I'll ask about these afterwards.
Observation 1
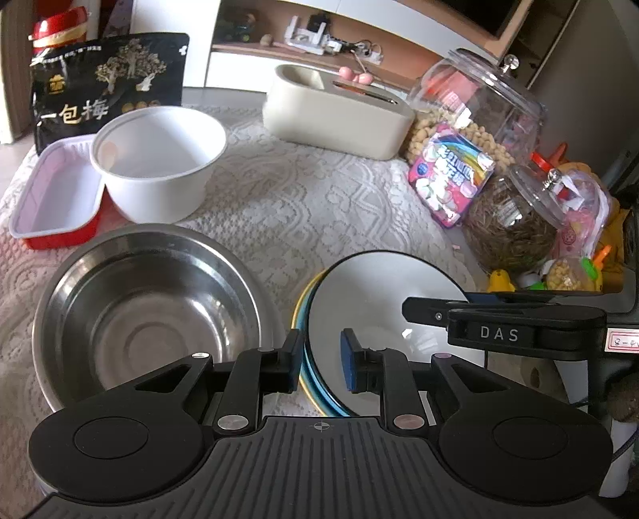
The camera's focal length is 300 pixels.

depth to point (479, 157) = 384 mm
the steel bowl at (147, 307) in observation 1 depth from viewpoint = 219 mm
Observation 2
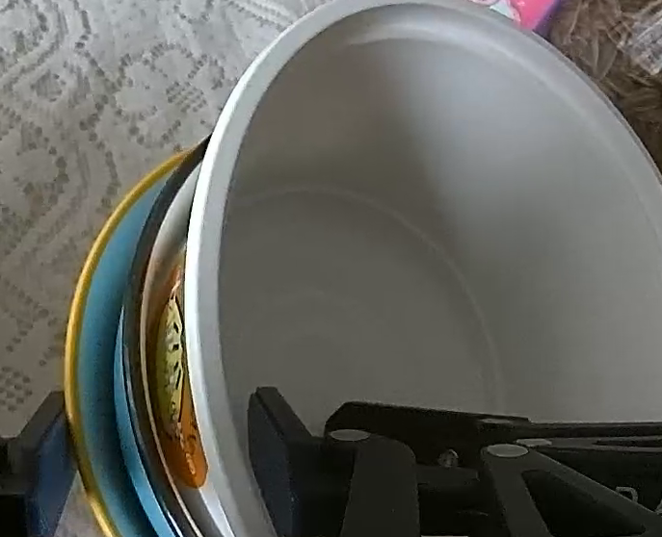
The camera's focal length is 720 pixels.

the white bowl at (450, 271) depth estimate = 204 mm
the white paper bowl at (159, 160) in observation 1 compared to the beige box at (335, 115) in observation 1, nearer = The white paper bowl
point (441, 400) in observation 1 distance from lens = 77 mm
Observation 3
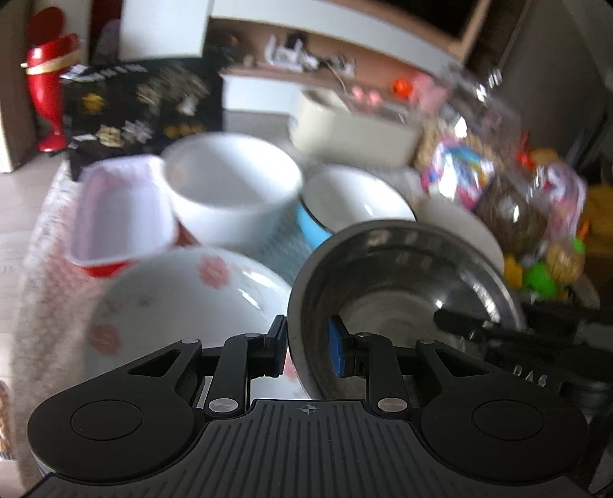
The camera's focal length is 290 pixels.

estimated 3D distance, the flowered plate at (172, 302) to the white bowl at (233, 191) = 179 mm
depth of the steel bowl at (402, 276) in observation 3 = 207 mm
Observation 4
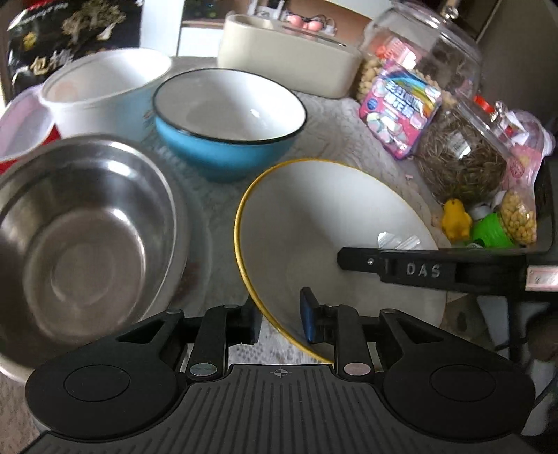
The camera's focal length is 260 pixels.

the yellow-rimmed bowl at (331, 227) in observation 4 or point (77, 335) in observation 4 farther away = The yellow-rimmed bowl at (331, 227) in observation 4
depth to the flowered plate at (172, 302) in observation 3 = 233 mm
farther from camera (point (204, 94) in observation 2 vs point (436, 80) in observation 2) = Point (204, 94) in observation 2
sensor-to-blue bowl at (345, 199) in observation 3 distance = 357 mm
